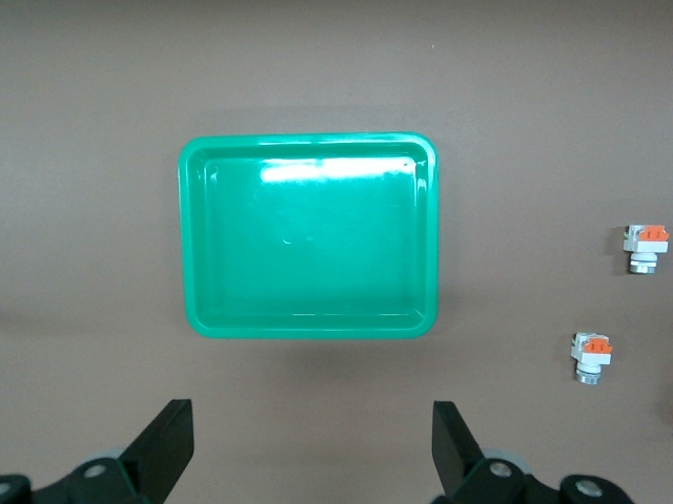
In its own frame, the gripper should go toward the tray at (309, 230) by 3 cm to the left and 6 cm up.
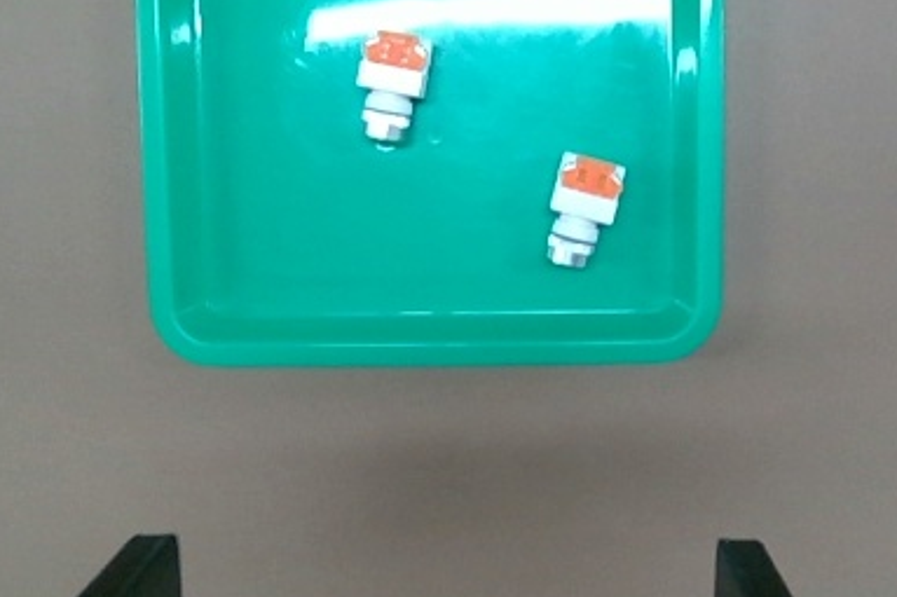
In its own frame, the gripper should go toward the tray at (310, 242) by 11 cm to the left and 1 cm up.
